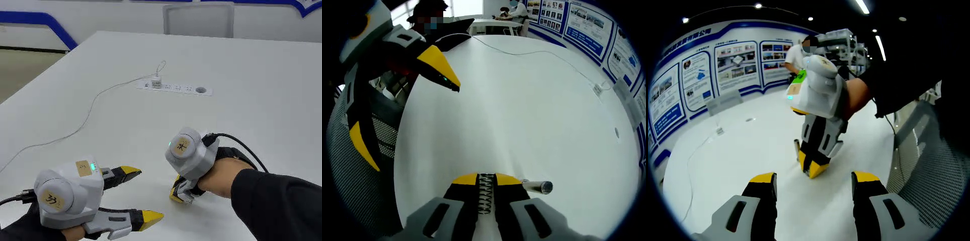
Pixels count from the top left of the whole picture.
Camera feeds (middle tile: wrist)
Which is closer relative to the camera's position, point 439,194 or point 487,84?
point 439,194

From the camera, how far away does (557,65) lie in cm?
27.2

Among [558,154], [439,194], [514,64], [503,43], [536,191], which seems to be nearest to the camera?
[536,191]

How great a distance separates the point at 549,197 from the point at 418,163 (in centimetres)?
19.2

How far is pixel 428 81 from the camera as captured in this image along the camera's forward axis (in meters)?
0.219

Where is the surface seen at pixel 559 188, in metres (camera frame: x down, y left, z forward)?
(0.092, -0.104, 0.105)

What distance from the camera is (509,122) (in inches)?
6.23

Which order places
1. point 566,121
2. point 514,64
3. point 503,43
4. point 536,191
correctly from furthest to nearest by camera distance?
point 503,43 > point 514,64 > point 566,121 > point 536,191

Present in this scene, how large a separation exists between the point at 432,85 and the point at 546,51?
49.5 cm

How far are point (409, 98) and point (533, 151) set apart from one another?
268mm

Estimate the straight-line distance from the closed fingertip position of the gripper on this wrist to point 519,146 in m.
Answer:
0.053

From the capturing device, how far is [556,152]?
0.433 ft

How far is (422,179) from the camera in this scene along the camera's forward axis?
114 mm

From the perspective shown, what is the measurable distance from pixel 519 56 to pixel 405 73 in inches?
12.79

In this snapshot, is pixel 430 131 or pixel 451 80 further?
pixel 430 131

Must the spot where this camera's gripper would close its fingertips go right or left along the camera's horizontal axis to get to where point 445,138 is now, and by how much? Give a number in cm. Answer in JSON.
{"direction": "left", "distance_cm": 6.4}

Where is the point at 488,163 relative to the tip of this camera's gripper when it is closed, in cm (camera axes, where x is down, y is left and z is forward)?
(-1.1, 0.2, 0.4)

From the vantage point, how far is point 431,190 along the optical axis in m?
0.107

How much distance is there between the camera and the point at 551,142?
0.141 metres

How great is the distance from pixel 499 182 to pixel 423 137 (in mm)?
132

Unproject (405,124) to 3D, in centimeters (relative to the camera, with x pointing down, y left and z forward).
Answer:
(0.2, 15.4, 15.8)

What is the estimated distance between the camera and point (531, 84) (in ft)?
0.671

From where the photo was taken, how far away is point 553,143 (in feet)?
0.459

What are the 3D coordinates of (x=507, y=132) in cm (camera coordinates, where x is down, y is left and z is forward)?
(1.3, -3.0, 15.0)

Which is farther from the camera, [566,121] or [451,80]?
[566,121]

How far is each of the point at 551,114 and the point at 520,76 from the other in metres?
0.113

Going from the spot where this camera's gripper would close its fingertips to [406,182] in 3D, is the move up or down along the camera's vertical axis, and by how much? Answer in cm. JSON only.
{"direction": "down", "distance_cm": 2.7}
